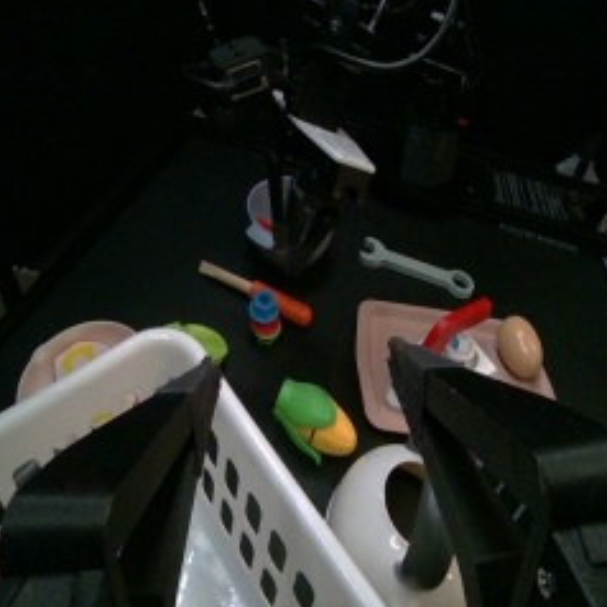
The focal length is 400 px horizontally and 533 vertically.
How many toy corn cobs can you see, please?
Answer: One
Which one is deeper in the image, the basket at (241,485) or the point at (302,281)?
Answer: point at (302,281)
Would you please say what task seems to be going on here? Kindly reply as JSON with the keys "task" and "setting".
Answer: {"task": "a robot handling or sorting toy items on a table", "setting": "a dark tabletop with toy food, toy tools and containers"}
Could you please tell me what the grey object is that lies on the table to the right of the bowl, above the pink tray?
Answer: A toy wrench
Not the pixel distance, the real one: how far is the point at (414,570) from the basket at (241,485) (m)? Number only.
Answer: 0.124
